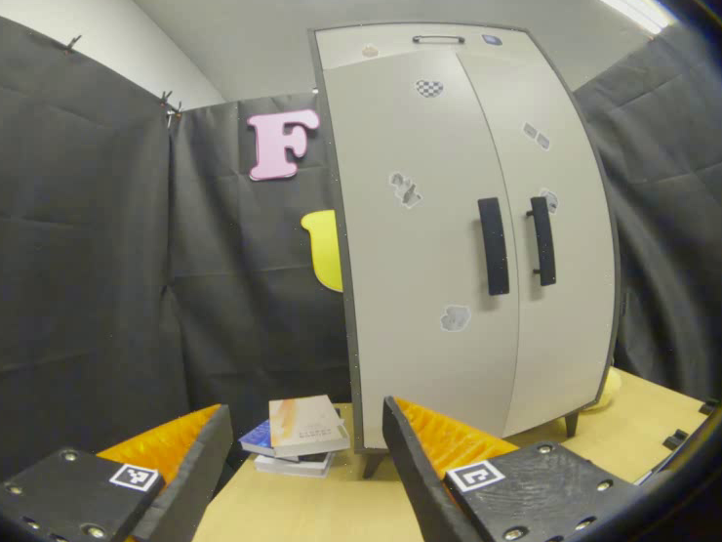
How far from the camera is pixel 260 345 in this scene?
1.044m

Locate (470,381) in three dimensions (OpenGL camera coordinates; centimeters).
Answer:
(19.3, -21.0, -47.8)

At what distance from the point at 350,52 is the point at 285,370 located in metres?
1.106

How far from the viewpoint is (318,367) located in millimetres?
1081

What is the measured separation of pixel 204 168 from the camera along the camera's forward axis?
1.078 metres

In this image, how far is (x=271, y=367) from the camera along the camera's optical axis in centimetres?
104.7

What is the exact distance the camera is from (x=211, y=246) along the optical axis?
1.039 meters

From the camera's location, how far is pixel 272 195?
1120 millimetres

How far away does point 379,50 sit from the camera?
1.574 feet

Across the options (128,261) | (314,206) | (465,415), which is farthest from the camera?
(314,206)

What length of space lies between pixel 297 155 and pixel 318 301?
2.167 feet

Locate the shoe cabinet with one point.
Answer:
(466,236)

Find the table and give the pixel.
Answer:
[300, 520]

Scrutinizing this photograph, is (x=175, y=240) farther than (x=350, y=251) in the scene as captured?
Yes

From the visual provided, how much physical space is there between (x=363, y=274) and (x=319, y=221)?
2.250 ft

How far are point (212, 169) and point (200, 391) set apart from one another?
998 mm

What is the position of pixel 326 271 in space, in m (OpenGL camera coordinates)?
(-0.122, 0.000, -1.106)

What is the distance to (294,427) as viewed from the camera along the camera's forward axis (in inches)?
27.33

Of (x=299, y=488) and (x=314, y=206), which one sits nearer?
(x=299, y=488)
